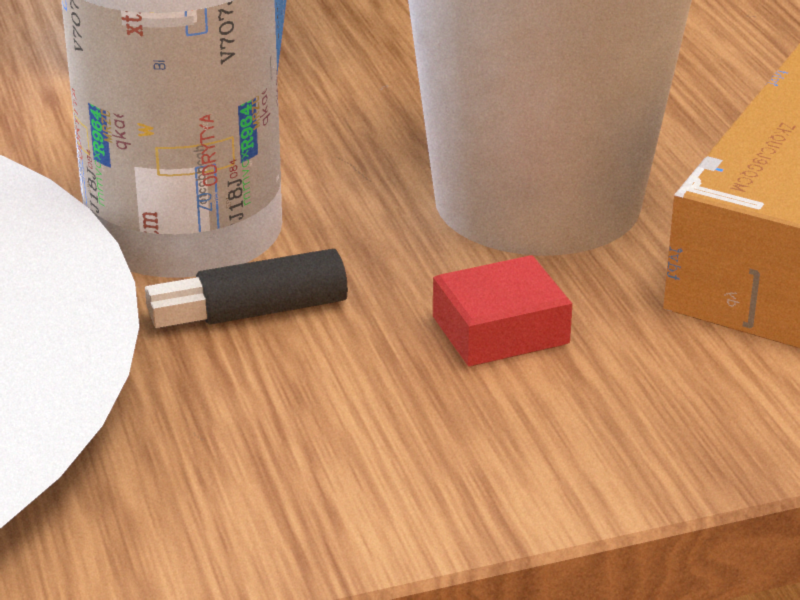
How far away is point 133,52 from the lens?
1.704 ft

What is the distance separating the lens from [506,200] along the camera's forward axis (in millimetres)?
559

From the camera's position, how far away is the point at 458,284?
0.53 meters

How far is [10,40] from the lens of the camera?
2.259 ft

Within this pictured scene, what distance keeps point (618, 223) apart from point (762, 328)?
0.06 meters

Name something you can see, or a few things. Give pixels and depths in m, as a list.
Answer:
- plug [250, 289]: 0.534 m

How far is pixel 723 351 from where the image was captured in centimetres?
52.9

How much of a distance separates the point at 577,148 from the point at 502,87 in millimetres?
30

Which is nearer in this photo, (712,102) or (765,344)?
(765,344)

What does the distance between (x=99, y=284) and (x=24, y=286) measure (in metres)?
0.02

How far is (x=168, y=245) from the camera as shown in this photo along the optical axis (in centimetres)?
55.3

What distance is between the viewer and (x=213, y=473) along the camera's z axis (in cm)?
48.4

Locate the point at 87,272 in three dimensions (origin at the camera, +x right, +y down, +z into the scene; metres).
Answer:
(-0.088, -0.008, 0.535)

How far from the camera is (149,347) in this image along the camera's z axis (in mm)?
530

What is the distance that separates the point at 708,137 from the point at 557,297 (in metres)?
0.13

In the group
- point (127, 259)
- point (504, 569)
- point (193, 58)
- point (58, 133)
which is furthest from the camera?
point (58, 133)

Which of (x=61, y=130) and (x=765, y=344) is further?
(x=61, y=130)

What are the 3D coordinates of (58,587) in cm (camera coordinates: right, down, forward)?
(-8.0, 6.8, 44.9)
